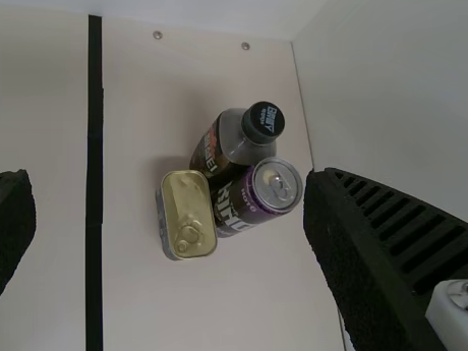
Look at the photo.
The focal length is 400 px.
* **the gold-lidded tin measured length:** 9.8 centimeters
* **the gold-lidded tin est. width:** 6.1 centimeters
* **distance camera to the bottle seen at (x=241, y=135):** 40.4 centimeters
* **direct distance the gold-lidded tin seen at (x=184, y=211)–the bottle seen at (x=241, y=135):** 11.2 centimeters
* **viewer distance to the gold-lidded tin:** 45.1 centimeters
